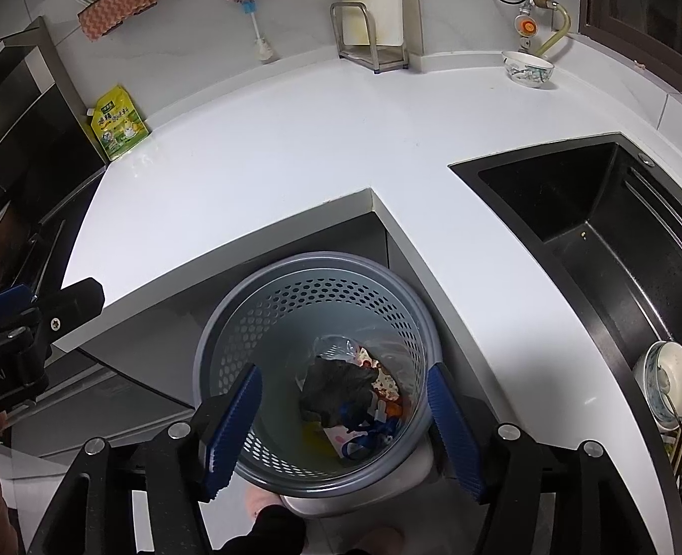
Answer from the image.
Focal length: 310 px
What's the z-distance of the point at (418, 118) from the camera? Report lengths in millimeters. Return JSON.
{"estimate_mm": 405}

So how far away from us is the point at (295, 202) in this picture? Report lengths in millimeters. Return JSON.
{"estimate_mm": 329}

Give the depth of the point at (283, 141) relative to the camera. Report lengths in millimeters. Return JSON.
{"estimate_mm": 421}

Depth estimate for the point at (324, 164), please. Report lengths in millimeters. Return JSON.
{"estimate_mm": 363}

How much is the distance from the point at (283, 141) to the point at (270, 414)? Report lengths in millimeters. Return JSON.
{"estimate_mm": 409}

